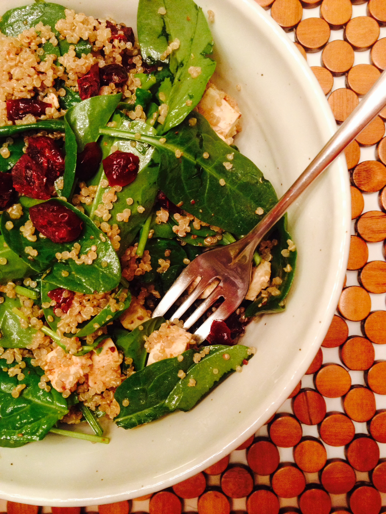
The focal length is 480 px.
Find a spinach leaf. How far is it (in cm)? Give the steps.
Pixel: (209, 176)
Endpoints: (104, 128), (261, 216)
Span in the image = sqrt((261 - 104)^2 + (216 - 128)^2) = 180 px
Real span ≈ 5.8 cm
Distance = focal length * real span / span in the image = 480 * 5.8 / 180 = 15.5 cm
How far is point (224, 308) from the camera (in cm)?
16.3
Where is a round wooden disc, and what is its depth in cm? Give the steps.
Pixel: (336, 430)
Endpoints: (320, 424), (354, 435)
Span in the image = sqrt((354 - 320)^2 + (435 - 424)^2) = 36 px
Real span ≈ 1.4 cm
Distance = focal length * real span / span in the image = 480 * 1.4 / 36 = 18.7 cm
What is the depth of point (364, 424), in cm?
18.9
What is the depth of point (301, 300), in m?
0.145
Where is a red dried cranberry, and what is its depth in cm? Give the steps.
Pixel: (56, 221)
Endpoints: (29, 208), (80, 234)
Span in the image = sqrt((80 - 29)^2 + (234 - 208)^2) = 57 px
Real span ≈ 1.7 cm
Distance = focal length * real span / span in the image = 480 * 1.7 / 57 = 14.3 cm
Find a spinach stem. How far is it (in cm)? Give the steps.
Pixel: (81, 436)
Endpoints: (50, 430), (109, 441)
Span in the image = sqrt((109 - 50)^2 + (441 - 430)^2) = 60 px
Real span ≈ 2.0 cm
Distance = focal length * real span / span in the image = 480 * 2.0 / 60 = 16.0 cm
